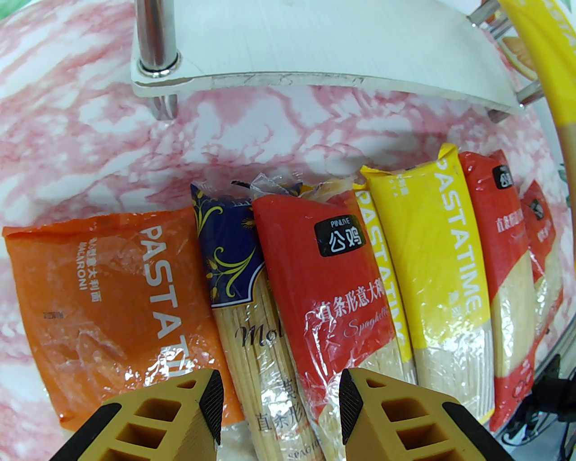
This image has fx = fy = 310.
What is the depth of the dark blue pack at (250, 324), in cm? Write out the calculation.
Physical size ≈ 3.6 cm
Opposite edges: (219, 333), (279, 316)
Apparent size = √((279 − 219)² + (333 − 316)²) = 62 px
Depth = focal length × physical size ÷ apparent size = 310 × 3.6 ÷ 62 = 18.0 cm
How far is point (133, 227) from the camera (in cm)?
17.6
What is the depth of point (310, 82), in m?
0.205
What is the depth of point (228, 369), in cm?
16.8
